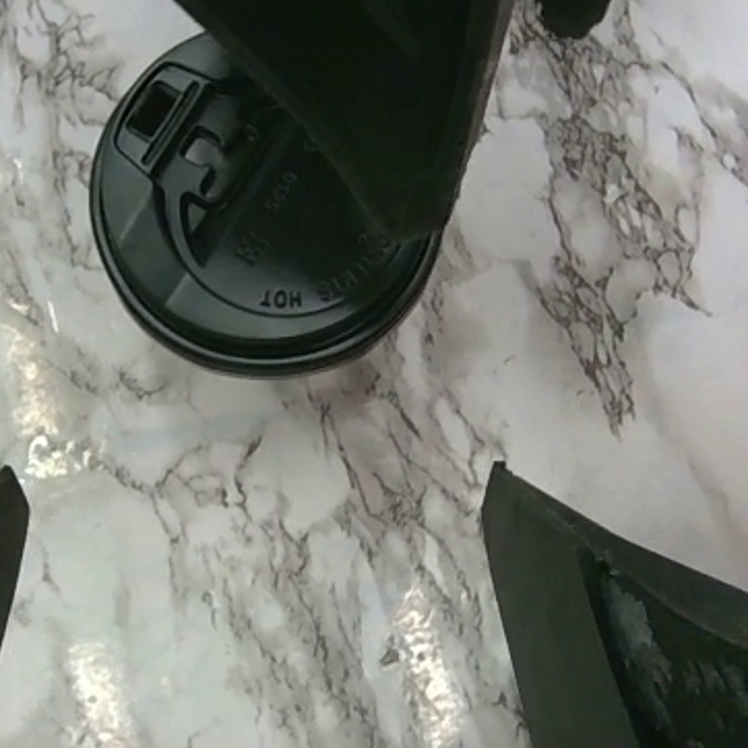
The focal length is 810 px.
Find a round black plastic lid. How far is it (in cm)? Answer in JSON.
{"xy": [244, 257], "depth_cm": 19.3}
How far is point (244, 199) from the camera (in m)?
0.195
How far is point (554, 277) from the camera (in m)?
0.308
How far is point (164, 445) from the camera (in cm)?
30.7
